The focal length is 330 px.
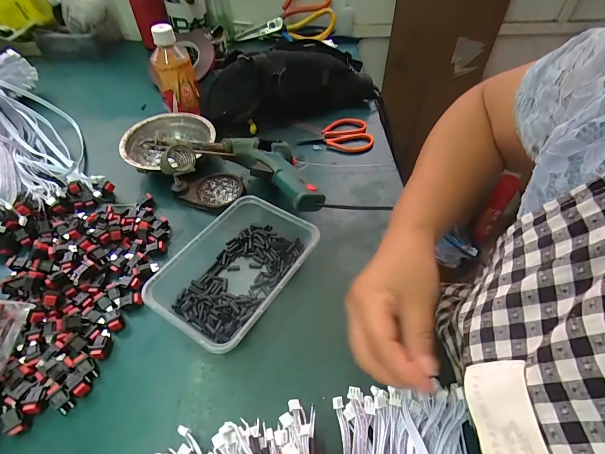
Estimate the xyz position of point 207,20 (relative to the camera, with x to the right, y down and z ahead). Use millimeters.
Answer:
(-186, -404, 652)

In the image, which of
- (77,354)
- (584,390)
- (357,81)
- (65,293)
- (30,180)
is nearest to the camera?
(584,390)

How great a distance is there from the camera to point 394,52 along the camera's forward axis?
0.70 meters

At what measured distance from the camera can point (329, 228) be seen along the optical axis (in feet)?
1.36

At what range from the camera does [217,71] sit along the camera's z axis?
61.3cm

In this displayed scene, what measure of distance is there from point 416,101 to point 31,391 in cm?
83.6

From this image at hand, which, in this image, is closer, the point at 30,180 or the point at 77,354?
the point at 77,354

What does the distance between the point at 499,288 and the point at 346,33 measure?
1.871ft

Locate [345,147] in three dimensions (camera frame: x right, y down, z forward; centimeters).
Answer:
(6.5, -11.9, 50.0)

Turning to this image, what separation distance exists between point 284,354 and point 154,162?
1.074ft

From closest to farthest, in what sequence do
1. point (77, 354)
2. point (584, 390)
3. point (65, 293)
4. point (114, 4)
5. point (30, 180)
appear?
point (584, 390) < point (77, 354) < point (65, 293) < point (30, 180) < point (114, 4)

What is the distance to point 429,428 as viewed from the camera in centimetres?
25.5

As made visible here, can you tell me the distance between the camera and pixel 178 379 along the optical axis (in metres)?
0.30

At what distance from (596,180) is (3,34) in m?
0.95

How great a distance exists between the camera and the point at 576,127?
20.6 centimetres

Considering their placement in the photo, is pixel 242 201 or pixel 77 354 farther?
pixel 242 201

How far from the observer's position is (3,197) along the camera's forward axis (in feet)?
1.32

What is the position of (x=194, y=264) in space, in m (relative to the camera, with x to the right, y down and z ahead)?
(-0.124, 0.043, 0.382)

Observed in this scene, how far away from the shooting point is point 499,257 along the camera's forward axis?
24.0 cm

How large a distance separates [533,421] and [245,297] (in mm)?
251

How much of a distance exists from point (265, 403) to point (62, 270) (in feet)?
0.83

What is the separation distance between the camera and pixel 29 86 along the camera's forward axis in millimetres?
570

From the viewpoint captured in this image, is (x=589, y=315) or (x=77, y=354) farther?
(x=77, y=354)
